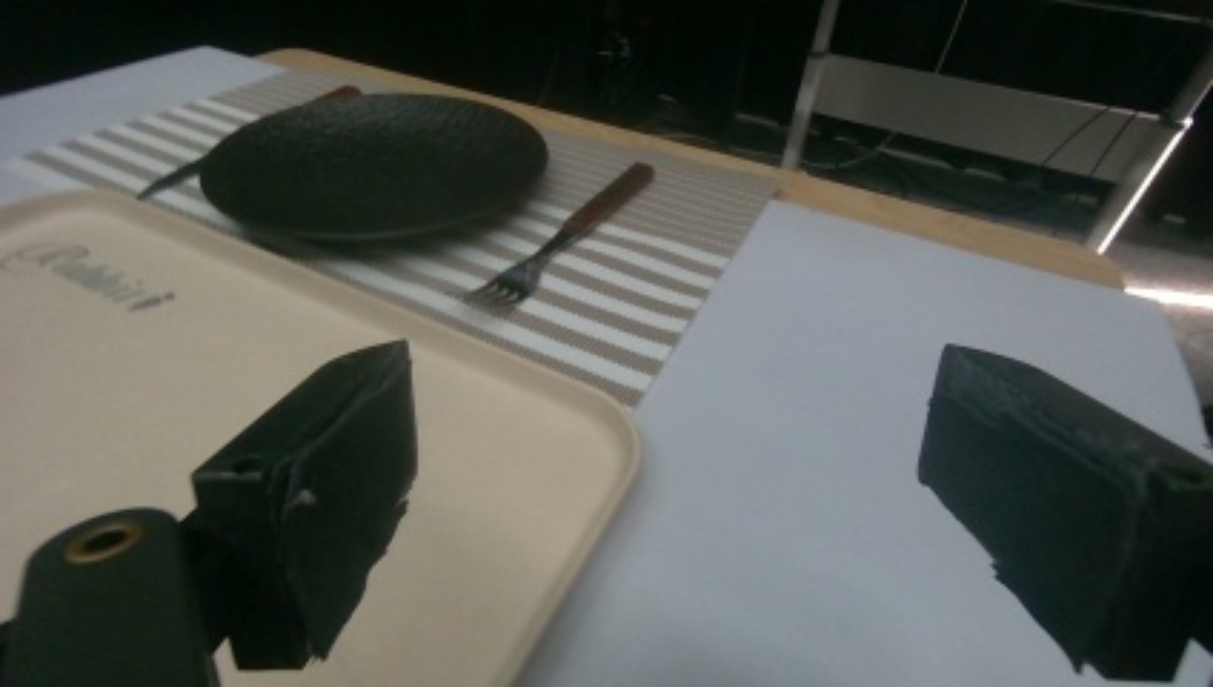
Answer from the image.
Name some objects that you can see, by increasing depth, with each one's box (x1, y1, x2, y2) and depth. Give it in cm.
- beige tray: [0, 192, 638, 687]; 28.0 cm
- striped placemat: [6, 72, 775, 406]; 31.9 cm
- fork with wooden handle: [463, 163, 655, 306]; 33.0 cm
- black plate: [200, 94, 549, 240]; 41.5 cm
- white metal rack: [781, 0, 1213, 252]; 136.3 cm

